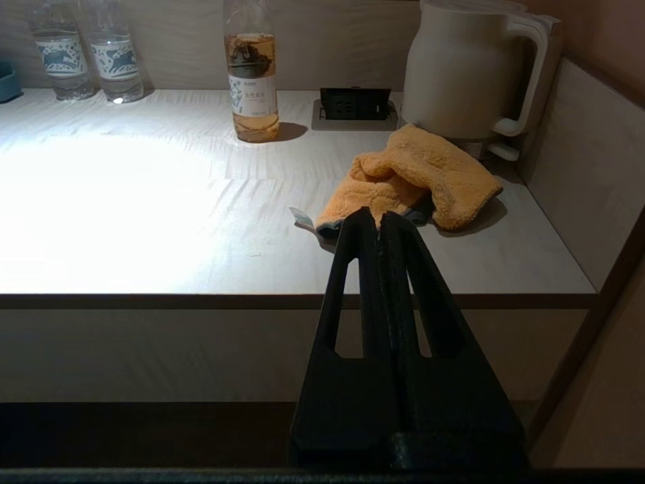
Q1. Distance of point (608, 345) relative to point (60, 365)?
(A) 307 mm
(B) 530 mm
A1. (B)

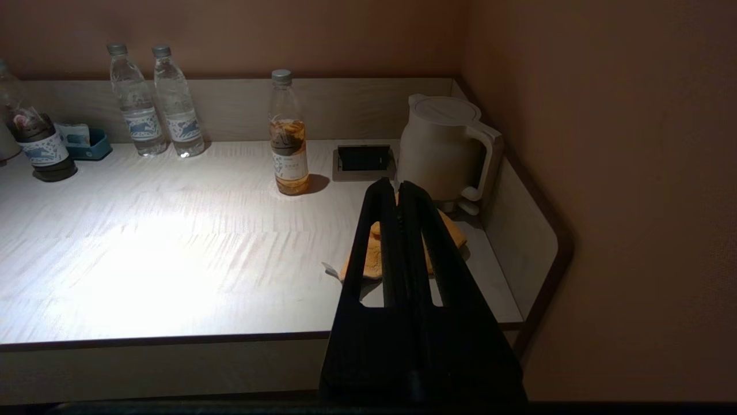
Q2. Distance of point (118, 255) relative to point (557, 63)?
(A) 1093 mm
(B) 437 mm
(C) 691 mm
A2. (C)

